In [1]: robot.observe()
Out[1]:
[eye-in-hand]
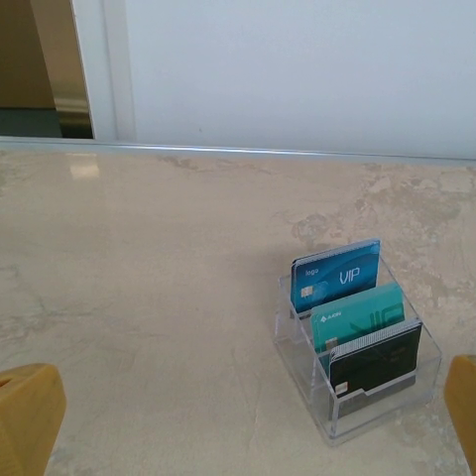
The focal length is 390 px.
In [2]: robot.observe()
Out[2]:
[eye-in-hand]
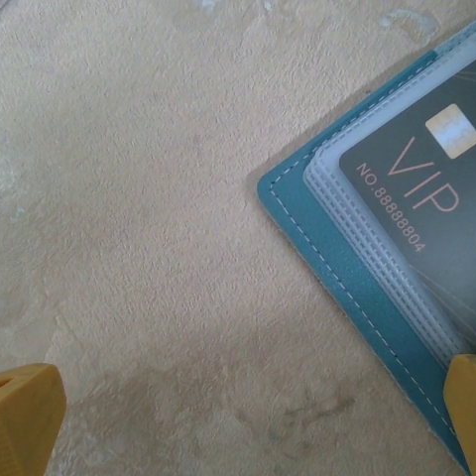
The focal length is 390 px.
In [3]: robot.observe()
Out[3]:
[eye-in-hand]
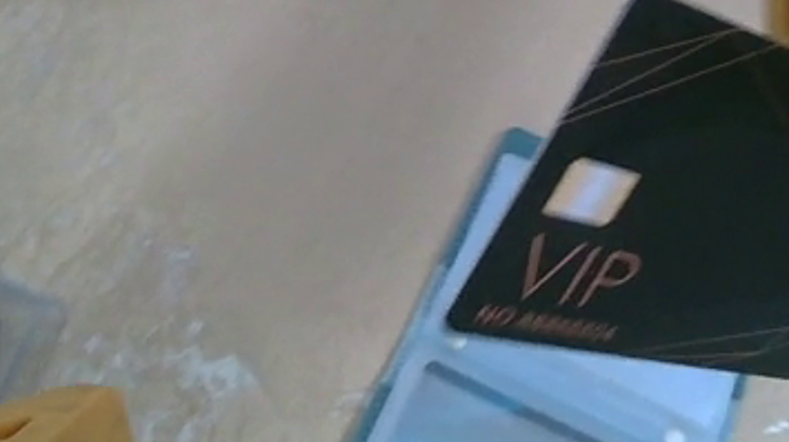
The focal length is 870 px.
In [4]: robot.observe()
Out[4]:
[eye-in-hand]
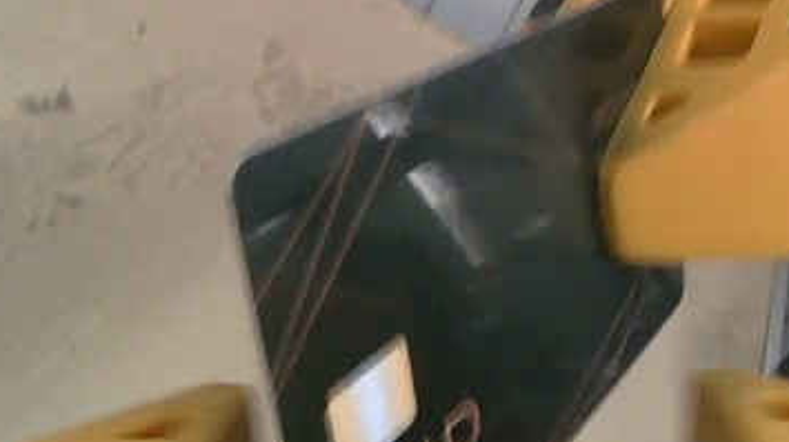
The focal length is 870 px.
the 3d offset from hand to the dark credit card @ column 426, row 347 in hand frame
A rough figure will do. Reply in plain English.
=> You'd move 4 mm to the left, 9 mm up and 0 mm back.
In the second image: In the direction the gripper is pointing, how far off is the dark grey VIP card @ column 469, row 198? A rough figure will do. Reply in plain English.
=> 19 mm more.
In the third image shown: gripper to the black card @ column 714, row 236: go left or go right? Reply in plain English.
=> That's right.
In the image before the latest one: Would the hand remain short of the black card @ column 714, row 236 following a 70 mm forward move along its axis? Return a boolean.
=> false
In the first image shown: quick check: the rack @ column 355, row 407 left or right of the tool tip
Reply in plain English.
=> Right, no doubt.
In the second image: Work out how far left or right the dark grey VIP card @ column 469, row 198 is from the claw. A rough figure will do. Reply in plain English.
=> That's 53 mm to the right.
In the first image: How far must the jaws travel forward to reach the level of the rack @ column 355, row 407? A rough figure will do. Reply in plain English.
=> Approx. 138 mm.
